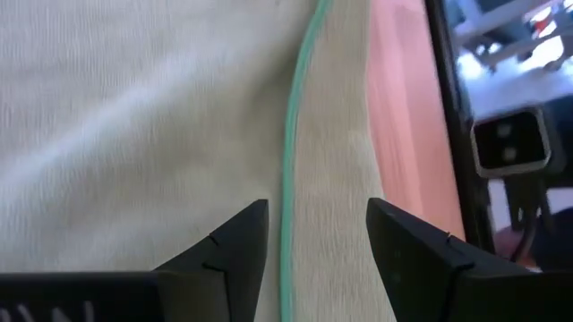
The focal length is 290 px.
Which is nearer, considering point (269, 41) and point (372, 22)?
point (269, 41)

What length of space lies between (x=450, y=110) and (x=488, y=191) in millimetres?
74

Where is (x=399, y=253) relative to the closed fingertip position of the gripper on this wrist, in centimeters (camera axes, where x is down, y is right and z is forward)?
(0.5, 2.0, -3.2)

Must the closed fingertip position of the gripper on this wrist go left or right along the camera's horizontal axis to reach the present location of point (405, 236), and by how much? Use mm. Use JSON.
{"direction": "right", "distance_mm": 21}

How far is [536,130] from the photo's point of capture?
0.194 m

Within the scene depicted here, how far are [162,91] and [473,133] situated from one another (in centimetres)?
22.2

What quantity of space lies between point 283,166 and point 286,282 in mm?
55

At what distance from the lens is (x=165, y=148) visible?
121 millimetres

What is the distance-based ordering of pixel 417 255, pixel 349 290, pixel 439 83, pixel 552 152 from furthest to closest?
pixel 439 83, pixel 552 152, pixel 349 290, pixel 417 255

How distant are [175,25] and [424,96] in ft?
0.622

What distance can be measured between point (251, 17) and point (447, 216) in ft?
0.617

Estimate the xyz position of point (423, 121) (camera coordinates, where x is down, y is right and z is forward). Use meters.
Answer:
(-0.033, 0.104, 0.223)

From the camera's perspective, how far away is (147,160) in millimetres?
117

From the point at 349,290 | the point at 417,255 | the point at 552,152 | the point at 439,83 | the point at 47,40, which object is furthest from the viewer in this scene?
the point at 439,83

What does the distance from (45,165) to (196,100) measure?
0.202 ft

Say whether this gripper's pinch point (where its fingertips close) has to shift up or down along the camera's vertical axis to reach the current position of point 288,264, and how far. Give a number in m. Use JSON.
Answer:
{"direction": "down", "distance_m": 0.028}

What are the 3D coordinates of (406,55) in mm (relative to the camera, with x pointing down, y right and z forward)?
(-88, 94, 233)

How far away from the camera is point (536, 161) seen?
0.190 m

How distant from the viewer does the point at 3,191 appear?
9.3 centimetres

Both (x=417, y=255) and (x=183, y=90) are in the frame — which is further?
(x=183, y=90)

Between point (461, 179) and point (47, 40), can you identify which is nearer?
point (47, 40)

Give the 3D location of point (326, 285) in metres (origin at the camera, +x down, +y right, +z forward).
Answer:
(0.060, 0.018, 0.142)

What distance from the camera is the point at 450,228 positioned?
0.209m

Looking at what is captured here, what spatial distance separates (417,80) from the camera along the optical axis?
0.234 meters

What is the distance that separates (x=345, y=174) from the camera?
16.5 centimetres

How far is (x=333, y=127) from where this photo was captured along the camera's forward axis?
6.73 inches

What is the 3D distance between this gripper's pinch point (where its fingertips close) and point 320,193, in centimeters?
4.6
